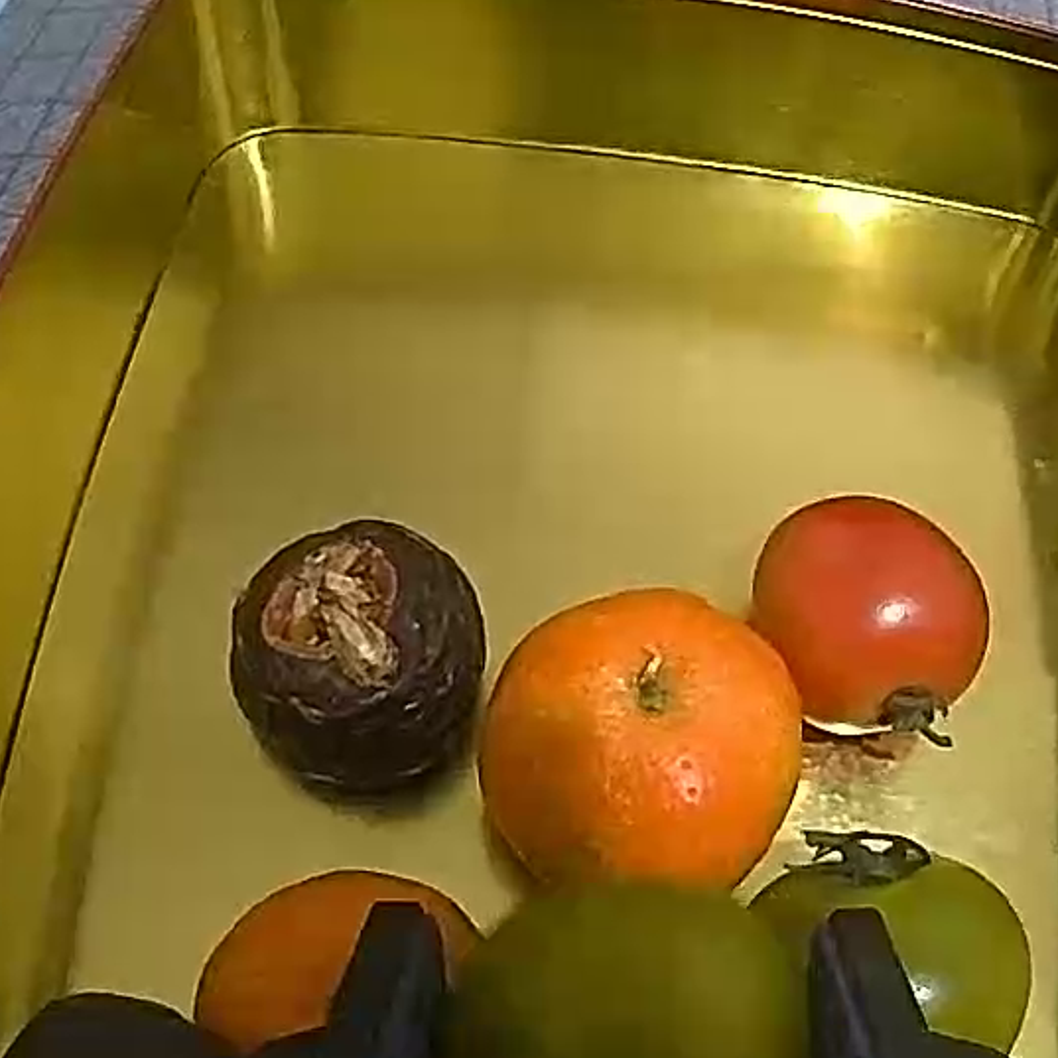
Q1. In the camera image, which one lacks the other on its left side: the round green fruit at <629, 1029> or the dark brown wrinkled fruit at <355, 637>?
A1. the dark brown wrinkled fruit

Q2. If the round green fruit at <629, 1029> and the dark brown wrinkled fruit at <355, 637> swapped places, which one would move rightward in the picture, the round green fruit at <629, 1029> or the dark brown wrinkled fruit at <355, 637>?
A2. the dark brown wrinkled fruit

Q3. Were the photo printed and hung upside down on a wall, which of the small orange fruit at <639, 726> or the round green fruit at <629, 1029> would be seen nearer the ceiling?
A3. the round green fruit

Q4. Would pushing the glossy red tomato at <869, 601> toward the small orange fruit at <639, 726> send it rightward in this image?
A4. no

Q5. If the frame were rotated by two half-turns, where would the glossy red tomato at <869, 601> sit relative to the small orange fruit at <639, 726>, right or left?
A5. right

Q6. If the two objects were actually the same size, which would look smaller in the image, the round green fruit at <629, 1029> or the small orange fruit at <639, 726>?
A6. the small orange fruit

